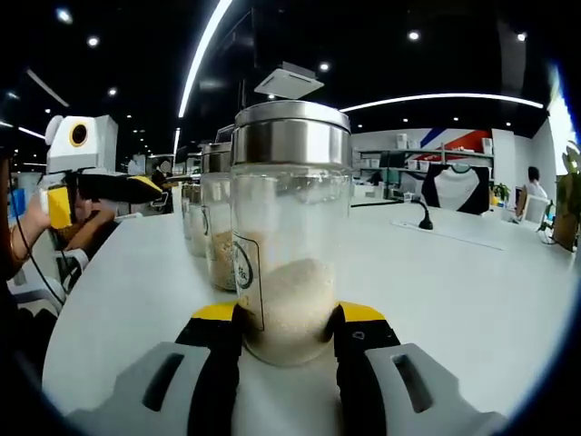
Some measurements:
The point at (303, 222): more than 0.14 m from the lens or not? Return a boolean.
False
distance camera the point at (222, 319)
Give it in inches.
3.1 in.
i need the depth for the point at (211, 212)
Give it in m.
0.138 m.
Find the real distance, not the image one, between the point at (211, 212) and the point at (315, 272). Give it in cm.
9.8 cm.
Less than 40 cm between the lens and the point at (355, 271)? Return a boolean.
True
